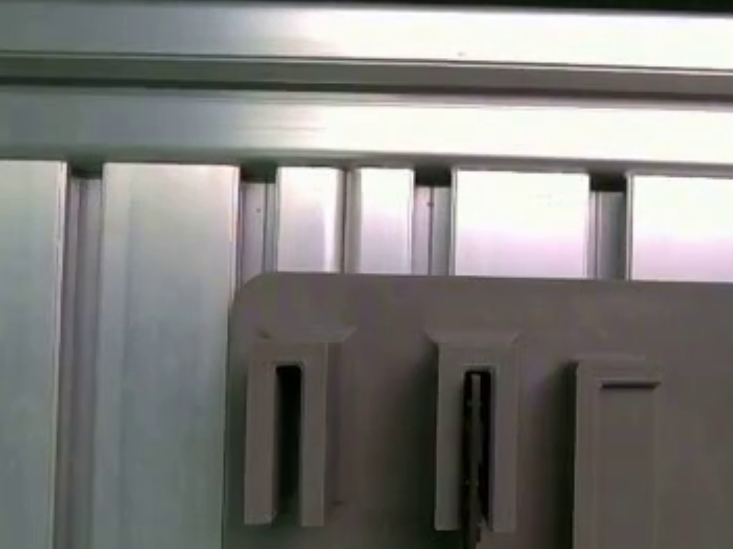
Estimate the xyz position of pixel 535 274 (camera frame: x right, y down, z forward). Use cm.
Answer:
(3.8, 0.0, 18.4)

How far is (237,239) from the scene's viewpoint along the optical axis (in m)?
0.19

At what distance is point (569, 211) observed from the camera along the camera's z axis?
0.18 m

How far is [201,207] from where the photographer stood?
7.45 inches

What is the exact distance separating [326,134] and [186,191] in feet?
0.11

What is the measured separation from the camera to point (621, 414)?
0.547 feet

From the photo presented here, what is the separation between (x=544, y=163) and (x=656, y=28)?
4.0cm

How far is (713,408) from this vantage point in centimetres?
17.4

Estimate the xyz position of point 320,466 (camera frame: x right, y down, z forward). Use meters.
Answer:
(-0.009, 0.036, 0.155)

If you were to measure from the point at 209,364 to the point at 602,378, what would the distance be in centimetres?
8.5

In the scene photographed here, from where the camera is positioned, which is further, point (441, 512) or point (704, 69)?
point (704, 69)

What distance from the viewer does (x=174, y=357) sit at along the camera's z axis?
186 mm

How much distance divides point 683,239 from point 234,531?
0.390 feet

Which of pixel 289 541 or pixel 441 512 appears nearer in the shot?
pixel 441 512

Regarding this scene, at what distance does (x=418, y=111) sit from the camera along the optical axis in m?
0.19

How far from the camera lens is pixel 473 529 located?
0.15 m

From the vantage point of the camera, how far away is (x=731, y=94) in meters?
0.19

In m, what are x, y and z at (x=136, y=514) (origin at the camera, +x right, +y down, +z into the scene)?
(-0.051, 0.054, 0.184)

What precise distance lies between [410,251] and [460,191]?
0.058ft

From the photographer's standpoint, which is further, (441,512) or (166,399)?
(166,399)
